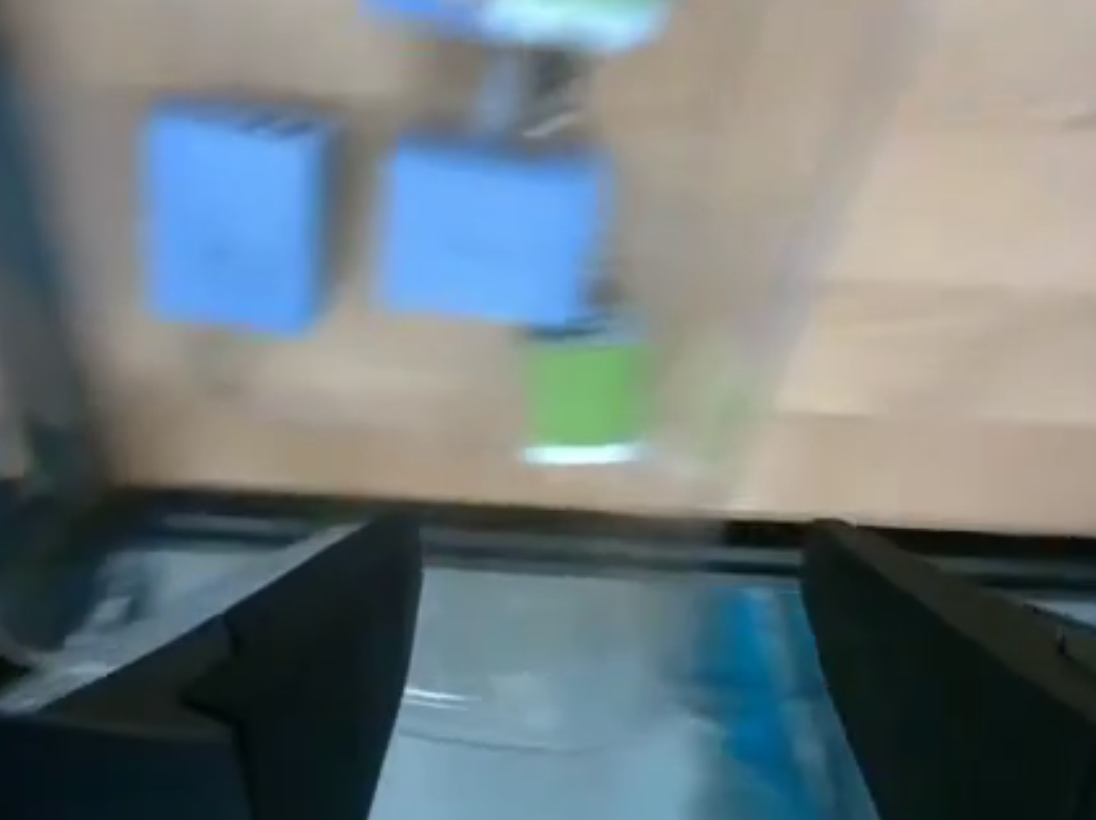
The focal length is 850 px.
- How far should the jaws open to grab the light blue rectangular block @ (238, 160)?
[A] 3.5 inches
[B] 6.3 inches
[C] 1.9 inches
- C
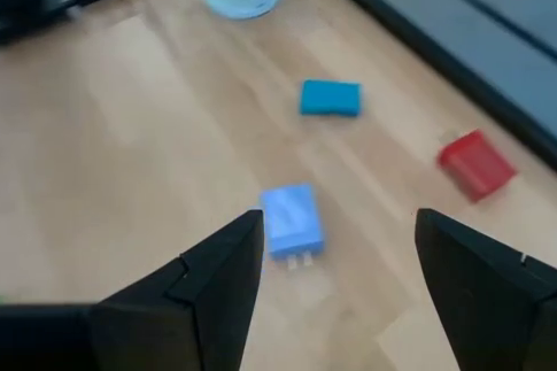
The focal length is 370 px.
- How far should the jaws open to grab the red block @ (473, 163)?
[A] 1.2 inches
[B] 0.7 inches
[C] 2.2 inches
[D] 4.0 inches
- C
